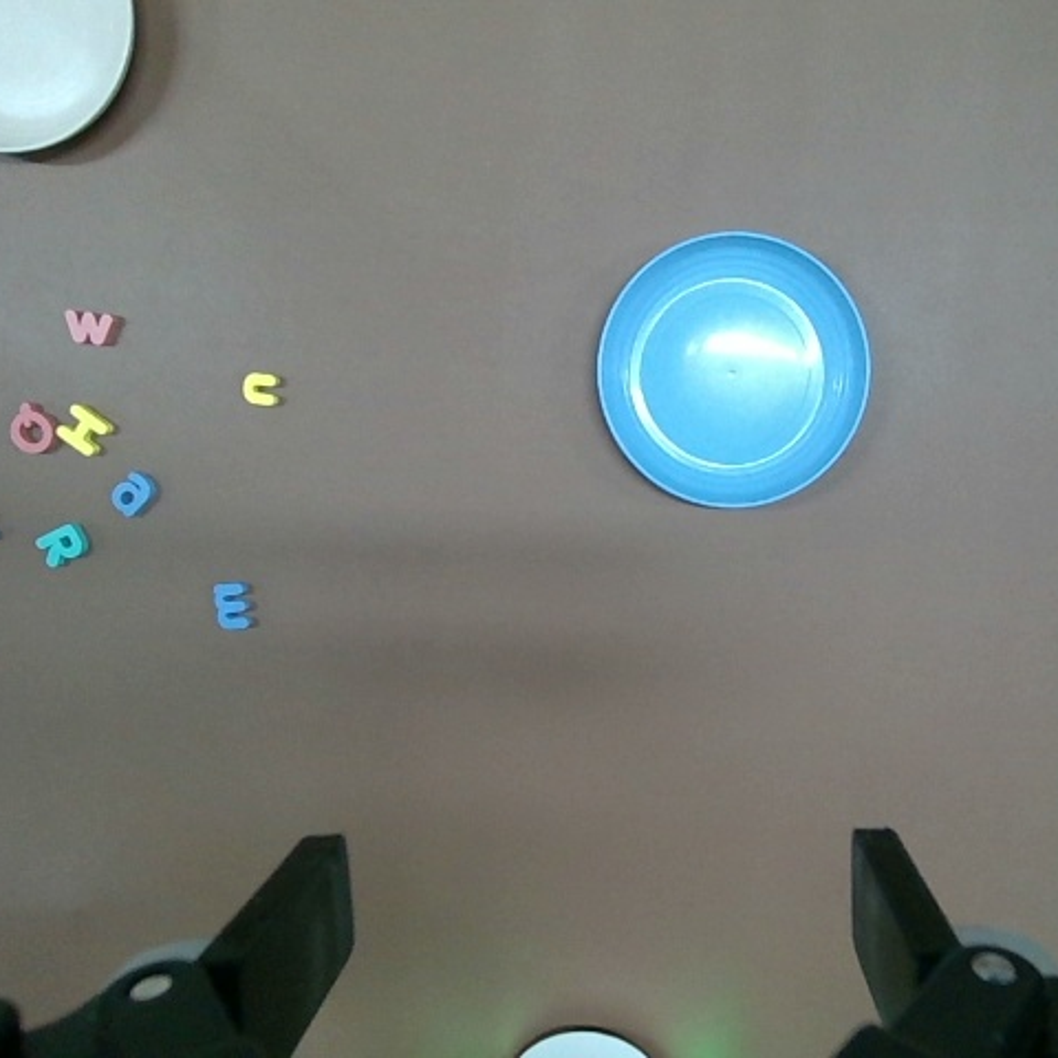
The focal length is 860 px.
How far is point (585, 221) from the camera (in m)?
0.63
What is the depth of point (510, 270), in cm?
63.6
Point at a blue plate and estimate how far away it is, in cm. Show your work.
Position in the image: (735, 351)
Edges: (733, 232), (733, 505)
Size in pixels = 505 - 232 = 273 px
Real size ≈ 19.7 cm
Depth = focal length * real size / size in pixels = 860 * 19.7 / 273 = 62.1 cm
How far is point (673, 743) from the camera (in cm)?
68.2
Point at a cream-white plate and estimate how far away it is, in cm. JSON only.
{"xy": [40, 67], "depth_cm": 61.7}
